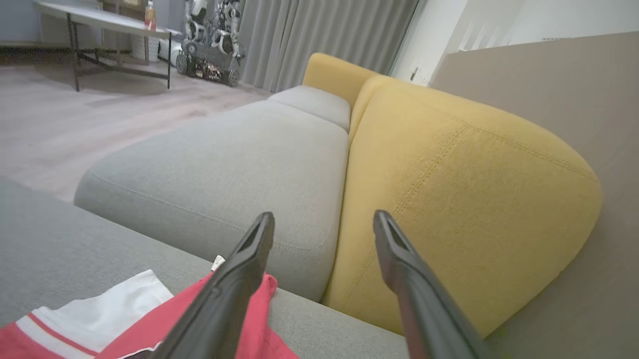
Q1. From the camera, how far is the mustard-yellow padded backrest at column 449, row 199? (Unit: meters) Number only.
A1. 0.34

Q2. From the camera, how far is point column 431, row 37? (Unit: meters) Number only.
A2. 1.71

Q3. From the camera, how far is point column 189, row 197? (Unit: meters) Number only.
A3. 0.49

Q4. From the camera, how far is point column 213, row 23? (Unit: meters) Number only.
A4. 2.77

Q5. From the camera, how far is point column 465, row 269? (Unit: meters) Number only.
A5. 0.37

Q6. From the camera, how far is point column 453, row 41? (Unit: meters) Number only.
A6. 1.32

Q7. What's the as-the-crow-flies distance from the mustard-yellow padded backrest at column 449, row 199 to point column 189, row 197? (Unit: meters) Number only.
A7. 0.47

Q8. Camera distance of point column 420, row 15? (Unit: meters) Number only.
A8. 2.37

